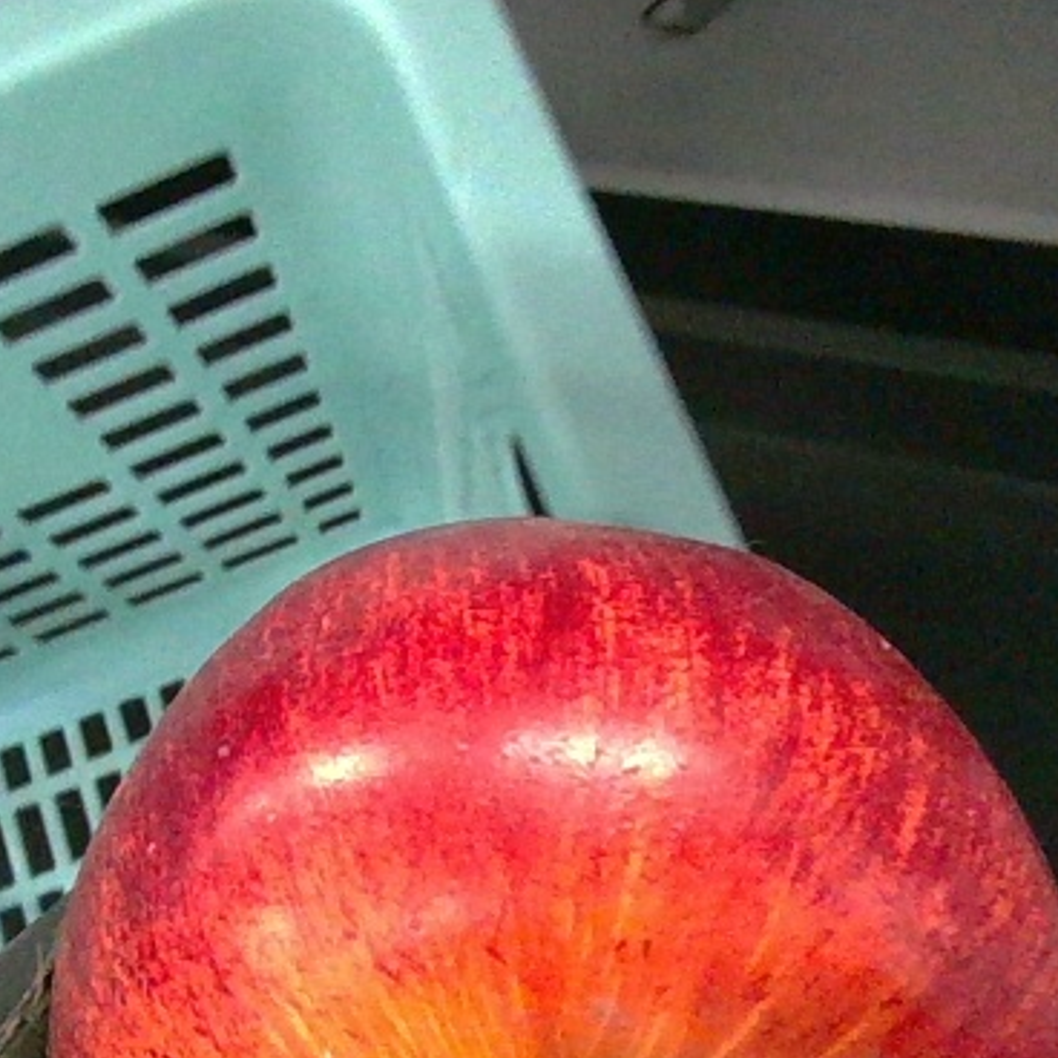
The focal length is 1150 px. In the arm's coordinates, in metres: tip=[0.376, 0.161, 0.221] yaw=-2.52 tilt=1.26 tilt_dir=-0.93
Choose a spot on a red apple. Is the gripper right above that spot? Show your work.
Red apple: at (570, 958)
Where the gripper would land: (536, 934)
Offset right in the picture ~ 0.001 m
Offset up in the picture ~ -0.021 m
Picture right, in the arm's axes = (cos(yaw), sin(yaw)) = (cos(-2.52), sin(-2.52)) = (-0.813, -0.582)
Picture up, in the arm's axes = (-sin(yaw), cos(yaw)) = (0.582, -0.813)
Move = offset right * picture right + offset up * picture up = 0.001 * (-0.813, -0.582) + (-0.021) * (0.582, -0.813) = (-0.013, 0.016) m
New position = tip + move = (0.376, 0.161) + (-0.013, 0.016) = (0.363, 0.177) m
Distance to move = sqrt((-0.013)**2 + 0.016**2) = 0.021 m
Lined up (within 0.02 m)? 0.021 >= 0.02, so no
